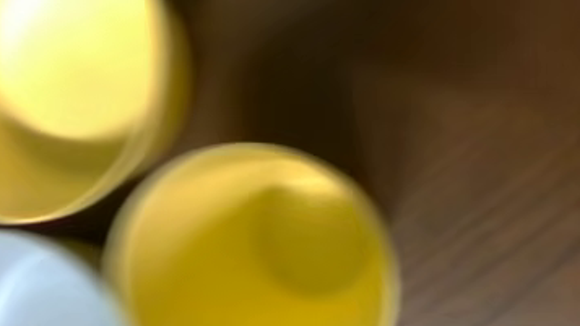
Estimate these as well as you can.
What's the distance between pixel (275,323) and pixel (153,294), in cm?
5.6 cm

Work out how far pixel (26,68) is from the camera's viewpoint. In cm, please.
25.4 cm

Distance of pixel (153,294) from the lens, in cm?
16.4 cm

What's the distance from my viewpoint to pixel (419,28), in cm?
20.8 cm

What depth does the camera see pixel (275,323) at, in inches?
7.9 in

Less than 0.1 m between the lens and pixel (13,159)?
No

